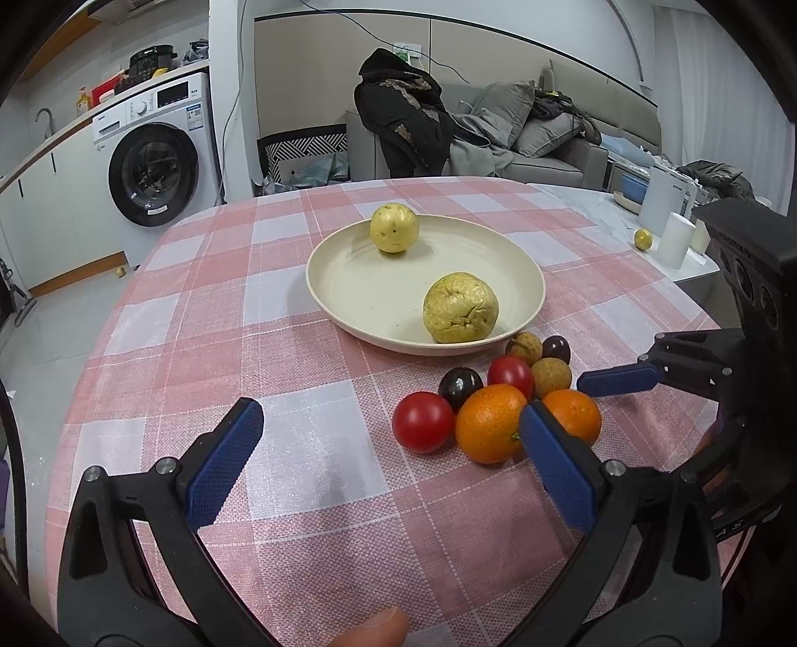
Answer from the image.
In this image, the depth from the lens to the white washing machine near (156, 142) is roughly 89.3 cm.
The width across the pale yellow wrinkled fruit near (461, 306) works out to 4.6 cm.
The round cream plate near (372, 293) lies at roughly 25.0 cm from the camera.
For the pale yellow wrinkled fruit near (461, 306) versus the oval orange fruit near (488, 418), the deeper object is the pale yellow wrinkled fruit.
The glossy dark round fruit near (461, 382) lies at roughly 16.0 cm from the camera.
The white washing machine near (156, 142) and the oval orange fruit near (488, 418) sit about 153.7 cm from each other.
